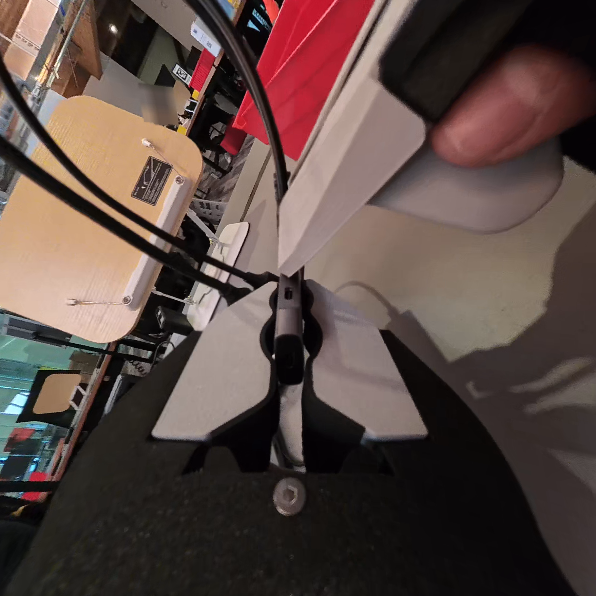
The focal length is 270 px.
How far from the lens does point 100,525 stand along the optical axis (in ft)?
0.150

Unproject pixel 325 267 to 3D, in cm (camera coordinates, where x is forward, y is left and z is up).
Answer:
(27.3, -2.7, 3.0)

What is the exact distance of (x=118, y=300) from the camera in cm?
40.1

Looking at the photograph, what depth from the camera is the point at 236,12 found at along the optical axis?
2.127 m

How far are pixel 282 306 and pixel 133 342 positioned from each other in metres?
2.730

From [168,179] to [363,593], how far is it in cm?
49.2

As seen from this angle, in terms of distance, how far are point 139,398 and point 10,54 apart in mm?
6170

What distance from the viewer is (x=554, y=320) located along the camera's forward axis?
0.123m

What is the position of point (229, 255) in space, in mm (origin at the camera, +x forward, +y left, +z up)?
(520, 131, 80)

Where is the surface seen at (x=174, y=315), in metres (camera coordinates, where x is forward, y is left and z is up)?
(0.568, 0.259, -0.038)

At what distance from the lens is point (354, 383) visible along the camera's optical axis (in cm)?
7.5

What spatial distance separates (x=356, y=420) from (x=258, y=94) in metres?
0.104

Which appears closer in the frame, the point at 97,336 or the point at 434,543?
the point at 434,543

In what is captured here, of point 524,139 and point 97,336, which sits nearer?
point 524,139

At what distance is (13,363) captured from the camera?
4.758 meters

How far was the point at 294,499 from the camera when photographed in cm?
5.0

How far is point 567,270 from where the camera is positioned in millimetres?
127

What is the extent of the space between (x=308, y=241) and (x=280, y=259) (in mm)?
17

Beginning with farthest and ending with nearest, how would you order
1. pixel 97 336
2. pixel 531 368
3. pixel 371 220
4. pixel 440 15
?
1. pixel 97 336
2. pixel 371 220
3. pixel 531 368
4. pixel 440 15

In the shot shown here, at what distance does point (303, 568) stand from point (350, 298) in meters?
0.199

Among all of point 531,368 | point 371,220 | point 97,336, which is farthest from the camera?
point 97,336

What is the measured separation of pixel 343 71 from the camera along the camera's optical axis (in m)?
0.081

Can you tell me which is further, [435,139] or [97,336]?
[97,336]
